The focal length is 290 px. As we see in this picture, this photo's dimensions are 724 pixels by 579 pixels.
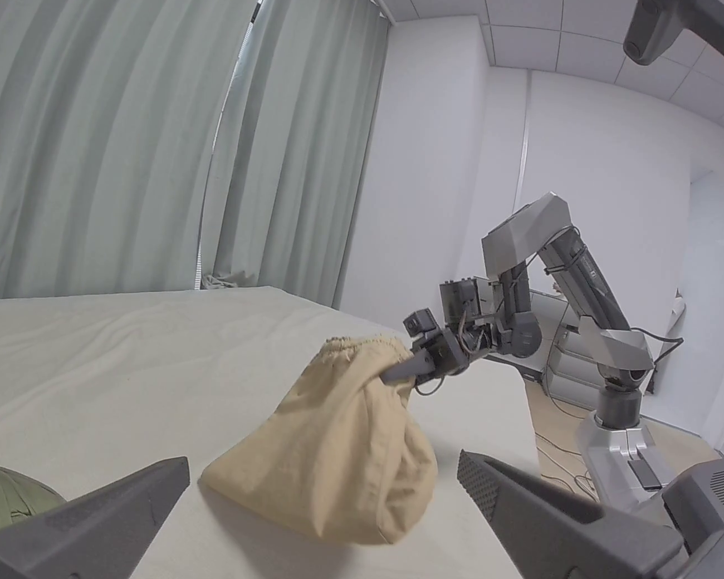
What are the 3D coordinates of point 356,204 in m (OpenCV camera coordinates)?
(-0.035, -0.716, 2.396)

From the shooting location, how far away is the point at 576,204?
2.348 metres

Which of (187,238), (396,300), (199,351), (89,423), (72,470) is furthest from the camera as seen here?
(396,300)

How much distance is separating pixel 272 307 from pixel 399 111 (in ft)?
6.479

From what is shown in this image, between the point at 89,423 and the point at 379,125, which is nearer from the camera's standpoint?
the point at 89,423

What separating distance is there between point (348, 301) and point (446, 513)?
214.9 cm

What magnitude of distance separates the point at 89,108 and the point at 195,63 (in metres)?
0.514

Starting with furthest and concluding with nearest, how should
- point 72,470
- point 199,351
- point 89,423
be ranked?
point 199,351, point 89,423, point 72,470

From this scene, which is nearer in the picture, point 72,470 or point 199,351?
point 72,470

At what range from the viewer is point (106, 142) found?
0.754 meters

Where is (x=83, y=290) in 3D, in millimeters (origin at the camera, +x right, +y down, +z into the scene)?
(-1072, -21, 814)

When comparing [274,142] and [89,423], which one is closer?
[89,423]

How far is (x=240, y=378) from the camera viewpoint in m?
0.573

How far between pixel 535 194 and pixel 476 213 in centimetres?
58.9

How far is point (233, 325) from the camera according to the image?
0.891 meters

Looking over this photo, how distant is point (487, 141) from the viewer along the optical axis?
260.2 cm

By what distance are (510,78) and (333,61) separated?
196.2cm

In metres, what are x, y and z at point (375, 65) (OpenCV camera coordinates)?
(0.167, -1.895, 2.136)

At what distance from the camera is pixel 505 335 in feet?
1.273

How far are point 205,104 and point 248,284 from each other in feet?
3.259

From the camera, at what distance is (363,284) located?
2.412 m

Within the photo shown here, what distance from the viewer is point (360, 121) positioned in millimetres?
2144

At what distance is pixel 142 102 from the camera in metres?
0.824
